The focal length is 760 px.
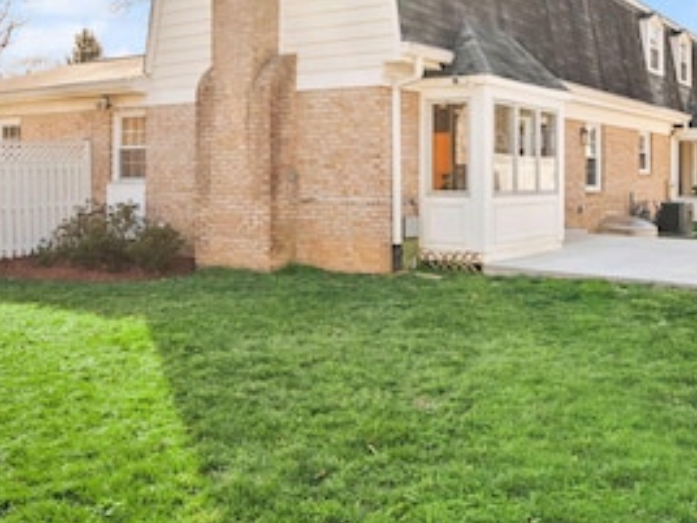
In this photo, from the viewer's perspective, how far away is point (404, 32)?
10.8 m

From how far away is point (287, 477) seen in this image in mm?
4102

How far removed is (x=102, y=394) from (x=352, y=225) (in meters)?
6.38

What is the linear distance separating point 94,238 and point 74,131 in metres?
4.48

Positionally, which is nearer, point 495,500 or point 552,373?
point 495,500

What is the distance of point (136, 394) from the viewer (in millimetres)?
5543

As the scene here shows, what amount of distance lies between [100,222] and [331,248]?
13.2ft

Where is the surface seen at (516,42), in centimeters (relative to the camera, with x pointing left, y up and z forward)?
(-303, 392, 1305)

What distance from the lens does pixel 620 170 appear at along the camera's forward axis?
16960 mm

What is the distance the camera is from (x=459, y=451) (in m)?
4.33

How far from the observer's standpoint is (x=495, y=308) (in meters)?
8.21

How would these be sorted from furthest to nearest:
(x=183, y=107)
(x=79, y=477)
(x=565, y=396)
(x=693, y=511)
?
(x=183, y=107) > (x=565, y=396) > (x=79, y=477) > (x=693, y=511)

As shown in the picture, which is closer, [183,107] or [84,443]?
[84,443]

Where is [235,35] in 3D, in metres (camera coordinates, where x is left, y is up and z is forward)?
(1.69, 3.51, 11.75)

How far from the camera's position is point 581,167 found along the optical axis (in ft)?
50.7

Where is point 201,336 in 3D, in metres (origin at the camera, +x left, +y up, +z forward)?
(1.27, -0.65, 7.14)

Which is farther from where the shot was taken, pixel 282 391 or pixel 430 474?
pixel 282 391

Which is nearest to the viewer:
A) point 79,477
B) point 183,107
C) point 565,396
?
point 79,477

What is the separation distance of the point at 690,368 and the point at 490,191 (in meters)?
5.59

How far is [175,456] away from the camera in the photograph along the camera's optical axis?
14.5ft

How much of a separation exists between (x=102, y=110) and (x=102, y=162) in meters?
1.02

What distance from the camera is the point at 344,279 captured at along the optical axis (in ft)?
34.8

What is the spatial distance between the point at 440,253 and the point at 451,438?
6976mm
